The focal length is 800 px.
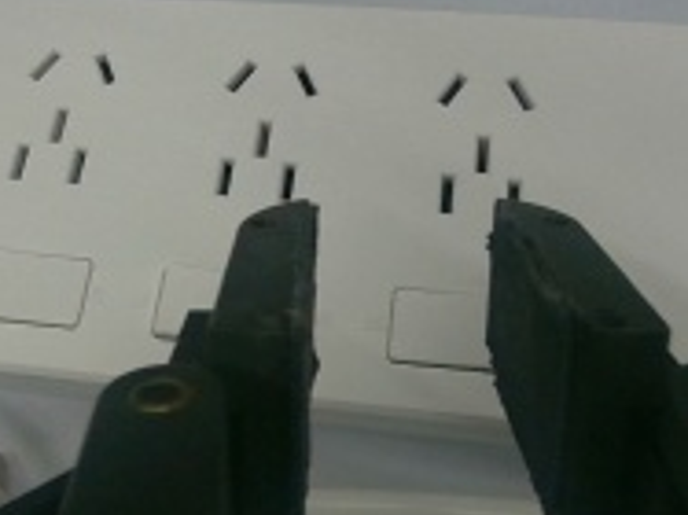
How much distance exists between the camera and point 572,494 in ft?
0.260

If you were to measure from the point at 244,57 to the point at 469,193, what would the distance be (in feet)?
0.185

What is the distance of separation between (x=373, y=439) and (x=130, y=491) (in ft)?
0.348

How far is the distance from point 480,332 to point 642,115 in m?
0.055

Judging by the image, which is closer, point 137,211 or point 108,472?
point 108,472

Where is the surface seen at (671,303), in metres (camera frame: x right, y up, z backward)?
(0.058, -0.008, -0.143)

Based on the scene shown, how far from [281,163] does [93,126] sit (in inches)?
1.63

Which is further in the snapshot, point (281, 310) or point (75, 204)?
point (75, 204)

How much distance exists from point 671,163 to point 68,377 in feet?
0.395

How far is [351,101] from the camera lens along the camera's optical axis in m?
0.163

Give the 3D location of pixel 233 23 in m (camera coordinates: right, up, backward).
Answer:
(-0.024, 0.051, -0.172)

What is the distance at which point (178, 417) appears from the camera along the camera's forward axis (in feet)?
0.229

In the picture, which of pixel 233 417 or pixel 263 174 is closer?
pixel 233 417

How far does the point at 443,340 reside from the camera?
0.144 meters

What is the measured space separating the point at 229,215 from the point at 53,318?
0.039 metres

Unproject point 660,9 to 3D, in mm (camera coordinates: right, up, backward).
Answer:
(77, 61, -193)

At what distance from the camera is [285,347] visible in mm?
77

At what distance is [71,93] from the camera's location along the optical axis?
0.169m

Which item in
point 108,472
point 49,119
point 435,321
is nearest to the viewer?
point 108,472

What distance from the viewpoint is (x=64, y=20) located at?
176mm

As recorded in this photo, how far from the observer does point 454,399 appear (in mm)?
140

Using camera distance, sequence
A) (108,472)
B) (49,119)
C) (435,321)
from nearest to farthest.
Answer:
1. (108,472)
2. (435,321)
3. (49,119)

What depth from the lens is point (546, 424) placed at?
3.21 inches
